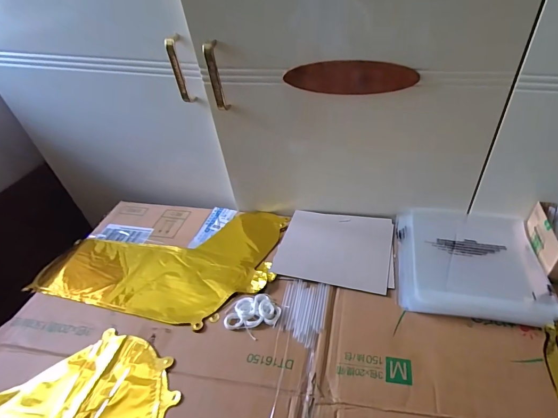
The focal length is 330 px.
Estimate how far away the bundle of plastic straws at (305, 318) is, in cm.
49.9
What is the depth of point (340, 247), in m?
0.590
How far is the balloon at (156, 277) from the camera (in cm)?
60.0
